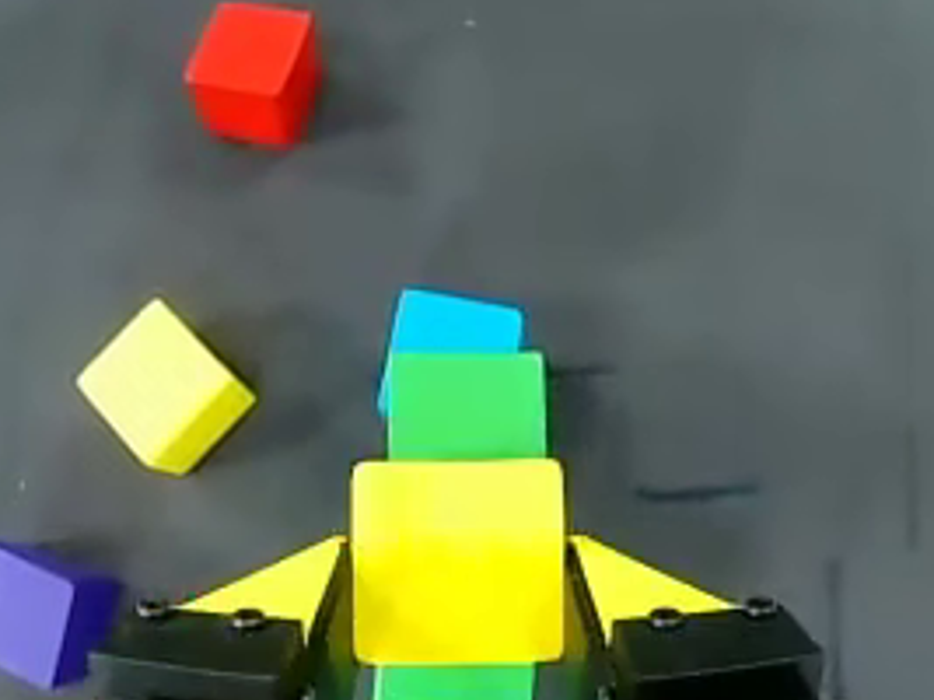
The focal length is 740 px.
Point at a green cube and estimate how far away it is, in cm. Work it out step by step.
Pixel: (467, 407)
Edge pixels: (390, 407), (543, 407)
Apparent span = 543 − 390 = 153 px
Actual span ≈ 2.9 cm
Depth = focal length × actual span / apparent span = 740 × 2.9 / 153 = 14.0 cm
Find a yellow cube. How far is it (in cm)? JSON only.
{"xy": [456, 540], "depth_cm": 9.8}
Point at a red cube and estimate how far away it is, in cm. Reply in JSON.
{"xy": [257, 68], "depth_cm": 19.5}
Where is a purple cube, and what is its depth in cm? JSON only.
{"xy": [36, 610], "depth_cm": 14.0}
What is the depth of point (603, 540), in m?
0.19
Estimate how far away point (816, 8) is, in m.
0.26
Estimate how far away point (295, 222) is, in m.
0.21
